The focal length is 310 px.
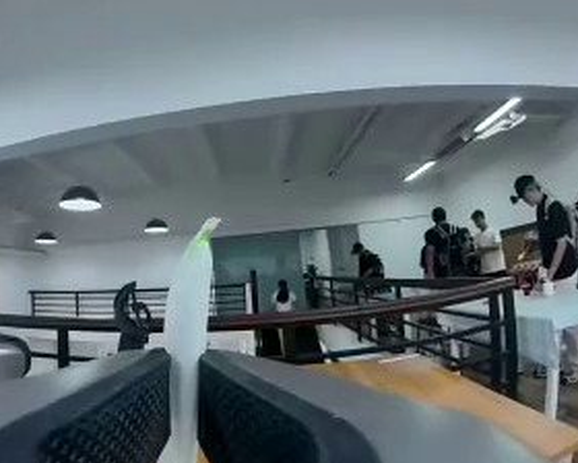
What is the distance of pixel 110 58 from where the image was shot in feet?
5.555

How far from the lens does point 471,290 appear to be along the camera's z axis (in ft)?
5.960

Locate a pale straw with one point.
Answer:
(184, 304)

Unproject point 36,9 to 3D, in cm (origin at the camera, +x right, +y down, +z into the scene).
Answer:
(-202.6, -192.4, 167.6)

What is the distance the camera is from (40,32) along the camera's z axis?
1.660m

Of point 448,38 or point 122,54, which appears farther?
point 448,38

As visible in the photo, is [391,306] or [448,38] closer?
[391,306]

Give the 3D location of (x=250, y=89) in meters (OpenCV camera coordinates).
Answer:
(-0.198, -0.843, 1.755)

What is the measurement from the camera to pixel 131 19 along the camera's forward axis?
1744mm

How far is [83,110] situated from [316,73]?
1524 millimetres

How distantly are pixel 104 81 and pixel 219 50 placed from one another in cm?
80.8

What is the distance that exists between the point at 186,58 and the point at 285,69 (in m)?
0.639

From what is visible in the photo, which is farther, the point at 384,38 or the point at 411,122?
the point at 411,122

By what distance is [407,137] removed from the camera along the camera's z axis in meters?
6.188

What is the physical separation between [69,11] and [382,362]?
3182 mm

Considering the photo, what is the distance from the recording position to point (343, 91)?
1.826 metres

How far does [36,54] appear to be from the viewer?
5.377 ft

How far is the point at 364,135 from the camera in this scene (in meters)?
5.767
